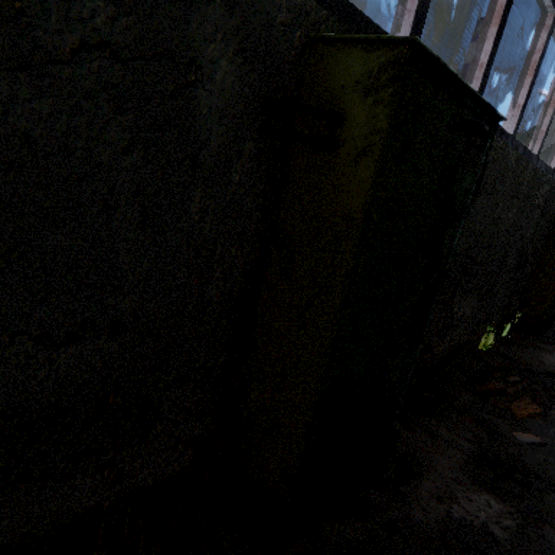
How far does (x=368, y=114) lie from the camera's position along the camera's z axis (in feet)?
6.27

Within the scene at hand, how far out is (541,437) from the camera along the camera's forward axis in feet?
14.5

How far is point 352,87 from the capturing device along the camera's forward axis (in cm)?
195

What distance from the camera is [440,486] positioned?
3263mm

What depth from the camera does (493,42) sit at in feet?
12.1

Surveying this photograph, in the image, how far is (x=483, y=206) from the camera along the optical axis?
15.5 feet

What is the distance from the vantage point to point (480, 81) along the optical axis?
375 centimetres

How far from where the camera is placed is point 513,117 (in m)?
4.80
